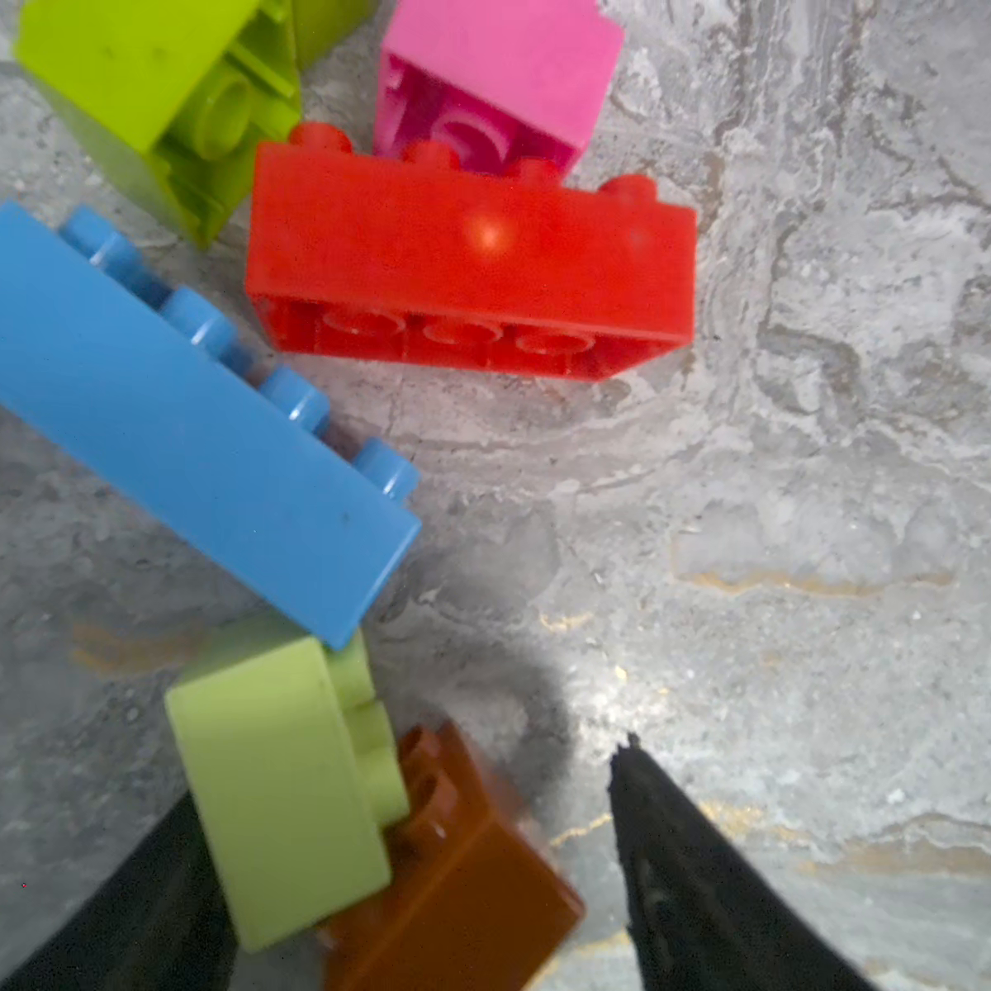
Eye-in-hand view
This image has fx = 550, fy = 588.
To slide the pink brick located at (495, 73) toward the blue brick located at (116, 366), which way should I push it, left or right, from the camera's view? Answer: left
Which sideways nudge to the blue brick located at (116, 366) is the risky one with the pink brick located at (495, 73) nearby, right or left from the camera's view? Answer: right
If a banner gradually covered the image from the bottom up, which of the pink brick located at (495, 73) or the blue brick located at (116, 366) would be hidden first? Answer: the blue brick
